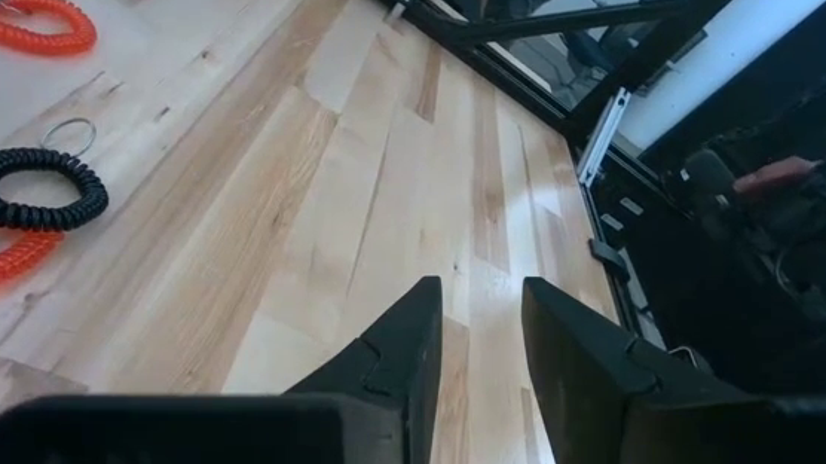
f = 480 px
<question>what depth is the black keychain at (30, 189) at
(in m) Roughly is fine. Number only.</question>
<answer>0.21</answer>
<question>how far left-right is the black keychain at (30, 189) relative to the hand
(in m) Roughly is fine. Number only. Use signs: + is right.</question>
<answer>-0.19</answer>
